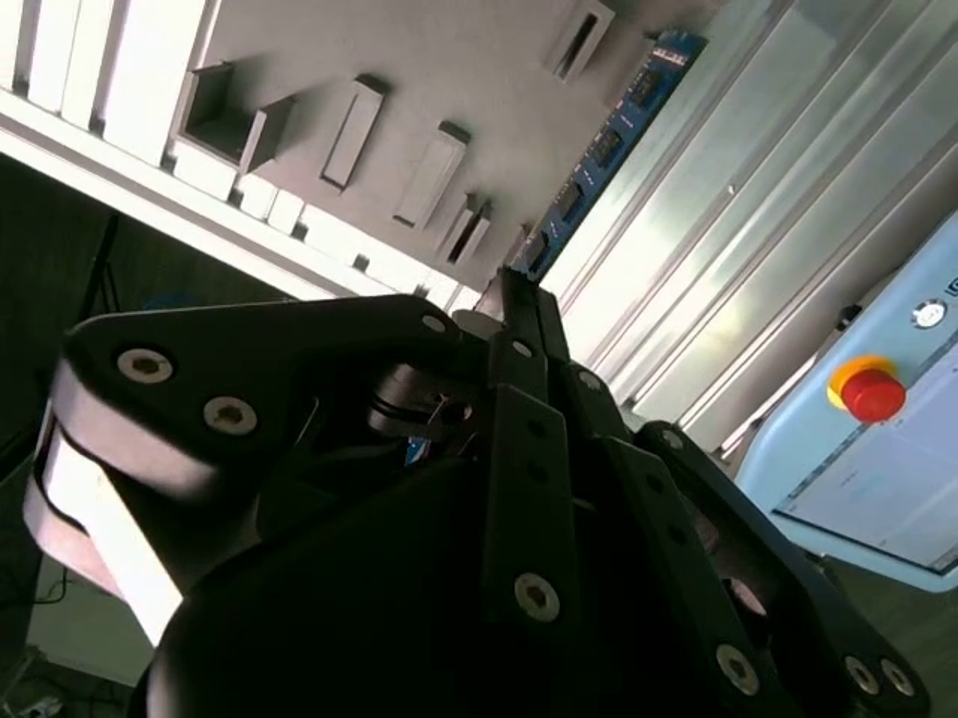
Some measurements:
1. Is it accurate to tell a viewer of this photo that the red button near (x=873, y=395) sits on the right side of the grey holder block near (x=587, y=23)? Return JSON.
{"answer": "yes"}
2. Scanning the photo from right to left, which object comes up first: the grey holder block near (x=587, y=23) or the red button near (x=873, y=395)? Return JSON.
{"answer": "the red button"}
